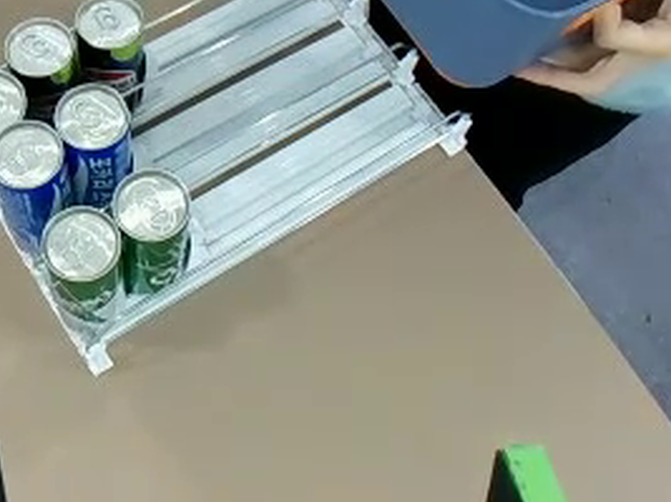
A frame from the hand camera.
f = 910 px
The distance of the dispenser near (295, 89) from point (564, 43) is about 28.7 centimeters.
The vector from point (38, 26) to point (375, 417) has a length of 39.7 centimeters.
The depth of point (632, 184) exceeds that of the dispenser near (295, 89) by 113.7 centimeters.
